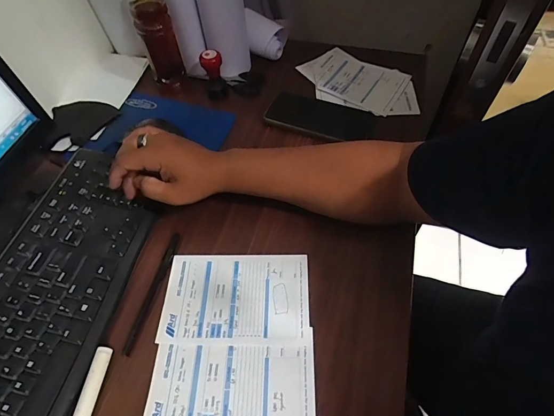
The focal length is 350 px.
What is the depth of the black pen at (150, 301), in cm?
40.5
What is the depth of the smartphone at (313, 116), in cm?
55.1
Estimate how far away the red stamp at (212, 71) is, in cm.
57.2
